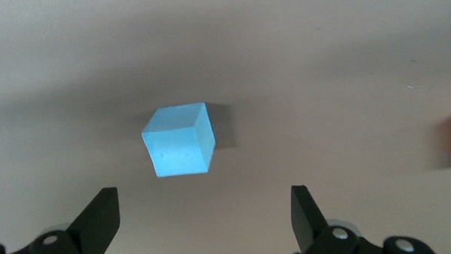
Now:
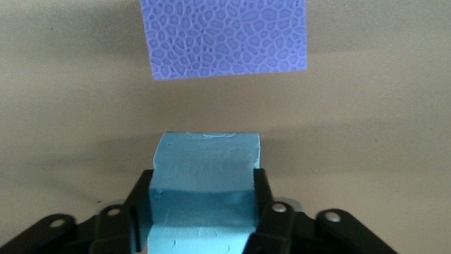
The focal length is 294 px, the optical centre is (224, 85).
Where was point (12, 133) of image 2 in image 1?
[361, 15]
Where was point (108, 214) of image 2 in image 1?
on the gripper
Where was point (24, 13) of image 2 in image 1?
out of view
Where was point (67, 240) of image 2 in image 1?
on the gripper
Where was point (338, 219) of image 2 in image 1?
on the gripper
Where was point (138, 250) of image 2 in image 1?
on the gripper
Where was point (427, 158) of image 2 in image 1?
out of view
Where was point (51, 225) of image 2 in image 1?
on the gripper
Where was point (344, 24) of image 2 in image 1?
out of view
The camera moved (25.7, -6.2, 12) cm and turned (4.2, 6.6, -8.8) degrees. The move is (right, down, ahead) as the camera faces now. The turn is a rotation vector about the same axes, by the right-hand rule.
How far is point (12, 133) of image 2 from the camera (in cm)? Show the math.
Same point in image 1: (361, 15)
Lens distortion: small
Corrected for the turn = (361, 15) rotated by (-4.2, -6.6, 8.8) degrees = (327, 58)
Shift in x = 327 − 12 = 315 px
Pixels from centre = 327 − 224 = 103 px
Depth = (focal length × move right − pixels from centre × move ahead) ÷ shift = (294 × 25.7 − 103 × 12) ÷ 315 = (7555.8 − 1236) ÷ 315 = 6319.8 ÷ 315 = 20.1 cm
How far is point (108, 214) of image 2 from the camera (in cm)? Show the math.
Same point in image 1: it moves with the camera, so can't triangulate
Depth ≈ 11.5 cm
